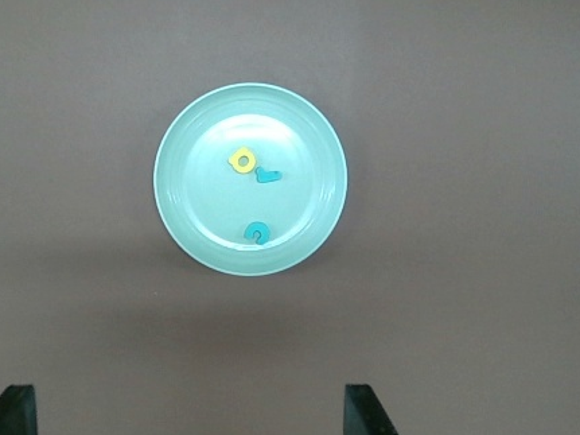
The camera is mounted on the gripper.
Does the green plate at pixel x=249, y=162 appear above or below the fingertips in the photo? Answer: above
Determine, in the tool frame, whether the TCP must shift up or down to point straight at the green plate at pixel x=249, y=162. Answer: up
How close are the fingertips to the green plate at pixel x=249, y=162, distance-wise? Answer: 15.7 in
